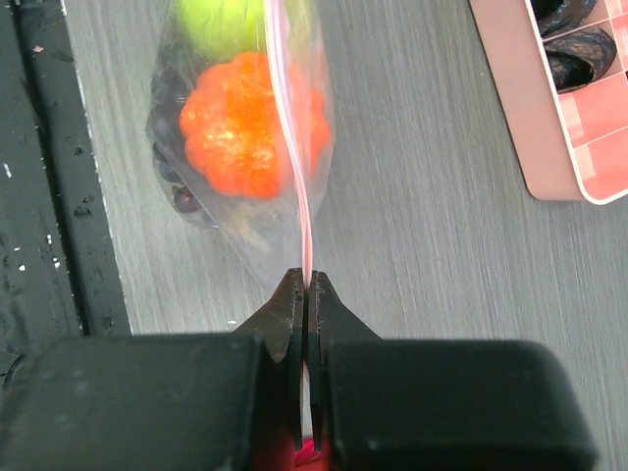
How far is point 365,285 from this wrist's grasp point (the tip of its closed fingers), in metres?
0.287

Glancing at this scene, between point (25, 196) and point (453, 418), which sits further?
point (25, 196)

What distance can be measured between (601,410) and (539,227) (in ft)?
0.883

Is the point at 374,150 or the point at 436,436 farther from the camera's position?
the point at 374,150

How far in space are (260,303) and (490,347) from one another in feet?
1.244

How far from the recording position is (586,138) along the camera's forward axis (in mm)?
479

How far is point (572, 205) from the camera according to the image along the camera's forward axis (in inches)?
19.43

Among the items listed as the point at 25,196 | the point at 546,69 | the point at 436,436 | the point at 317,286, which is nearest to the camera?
the point at 436,436

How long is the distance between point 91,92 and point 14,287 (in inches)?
7.63

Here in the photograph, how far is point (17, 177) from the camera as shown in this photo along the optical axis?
1.136 ft

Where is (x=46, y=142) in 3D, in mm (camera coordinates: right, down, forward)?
(-256, -88, 362)

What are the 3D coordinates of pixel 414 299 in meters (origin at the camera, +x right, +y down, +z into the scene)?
(0.114, 0.075, 0.443)

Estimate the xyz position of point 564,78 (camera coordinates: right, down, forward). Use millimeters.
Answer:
(264, -166, 403)

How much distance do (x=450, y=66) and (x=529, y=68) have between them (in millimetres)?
85

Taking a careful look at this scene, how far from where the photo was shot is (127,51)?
36.6cm

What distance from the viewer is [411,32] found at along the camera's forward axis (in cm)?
43.4

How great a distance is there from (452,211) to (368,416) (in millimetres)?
451

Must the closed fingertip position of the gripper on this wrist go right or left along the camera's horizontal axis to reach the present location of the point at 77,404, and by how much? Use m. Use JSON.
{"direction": "left", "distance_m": 0.017}

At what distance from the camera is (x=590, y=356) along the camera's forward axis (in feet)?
1.661

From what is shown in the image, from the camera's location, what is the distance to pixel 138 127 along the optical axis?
0.370 m

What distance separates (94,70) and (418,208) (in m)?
0.360

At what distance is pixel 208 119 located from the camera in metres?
0.193

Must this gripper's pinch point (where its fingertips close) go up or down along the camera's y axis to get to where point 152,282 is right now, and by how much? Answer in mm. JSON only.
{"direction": "down", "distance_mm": 28}

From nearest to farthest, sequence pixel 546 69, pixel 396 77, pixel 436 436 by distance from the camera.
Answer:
1. pixel 436 436
2. pixel 546 69
3. pixel 396 77

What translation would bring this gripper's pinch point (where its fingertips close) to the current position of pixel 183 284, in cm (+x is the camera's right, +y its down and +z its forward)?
(-13.0, 3.1, 23.4)

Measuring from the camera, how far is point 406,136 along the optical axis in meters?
0.436
